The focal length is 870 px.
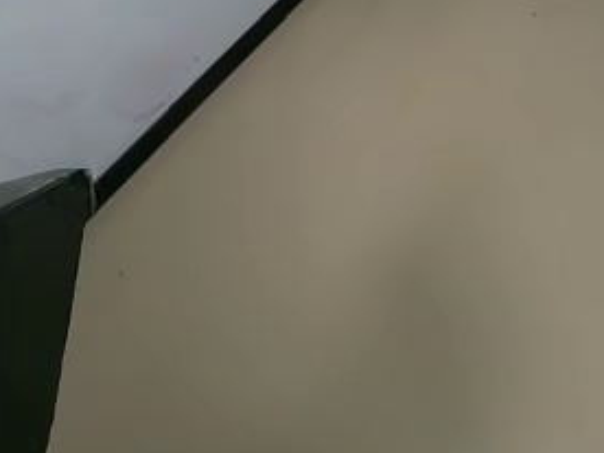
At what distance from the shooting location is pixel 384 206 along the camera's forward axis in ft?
0.65

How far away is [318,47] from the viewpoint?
0.22 metres

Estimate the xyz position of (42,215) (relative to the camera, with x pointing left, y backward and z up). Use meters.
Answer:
(0.025, -0.086, 0.001)

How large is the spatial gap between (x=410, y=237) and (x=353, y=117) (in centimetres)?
3.5

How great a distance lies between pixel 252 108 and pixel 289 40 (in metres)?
0.02

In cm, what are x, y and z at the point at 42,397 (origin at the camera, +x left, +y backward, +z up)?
(2.5, -8.6, -1.6)

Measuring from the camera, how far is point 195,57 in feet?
0.67

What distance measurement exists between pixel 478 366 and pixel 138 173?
8.4 centimetres

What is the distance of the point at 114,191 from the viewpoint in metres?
0.19

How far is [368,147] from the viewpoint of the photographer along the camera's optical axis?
206mm

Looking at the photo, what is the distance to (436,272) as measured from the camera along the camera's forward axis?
0.19 metres

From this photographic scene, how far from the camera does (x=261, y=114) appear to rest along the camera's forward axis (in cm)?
20.7

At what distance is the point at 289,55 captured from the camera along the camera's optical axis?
21.6cm

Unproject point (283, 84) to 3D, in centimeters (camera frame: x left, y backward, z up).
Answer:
(0.5, -21.2, 3.5)

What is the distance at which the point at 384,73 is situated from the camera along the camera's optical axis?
0.715 ft

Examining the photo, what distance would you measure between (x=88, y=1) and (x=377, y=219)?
0.267 feet

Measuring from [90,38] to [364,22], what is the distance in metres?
0.07

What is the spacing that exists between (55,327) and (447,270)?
114mm
